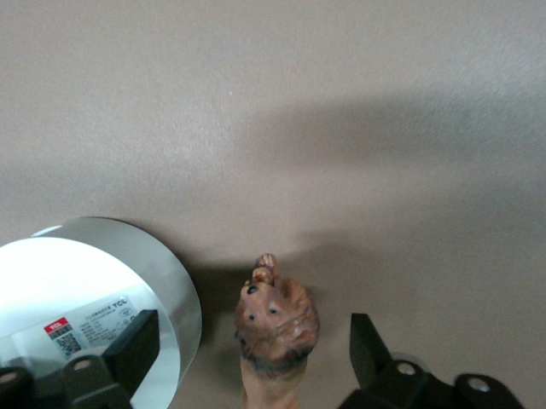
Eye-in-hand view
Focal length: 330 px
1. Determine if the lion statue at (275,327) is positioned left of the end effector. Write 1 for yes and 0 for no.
0
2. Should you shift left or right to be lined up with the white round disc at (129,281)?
left
